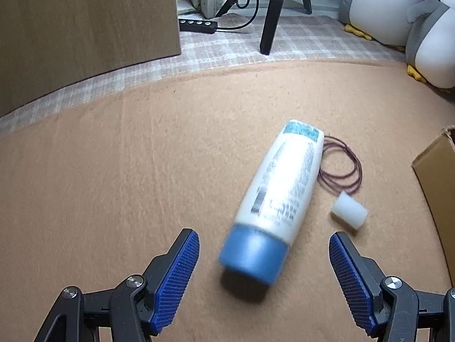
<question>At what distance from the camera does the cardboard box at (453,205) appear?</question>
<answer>18.2 cm</answer>
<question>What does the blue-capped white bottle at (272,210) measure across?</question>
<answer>4.6 cm</answer>
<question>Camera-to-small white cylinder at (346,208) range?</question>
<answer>19.1 cm</answer>
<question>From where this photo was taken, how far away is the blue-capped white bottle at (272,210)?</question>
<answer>16.3 cm</answer>
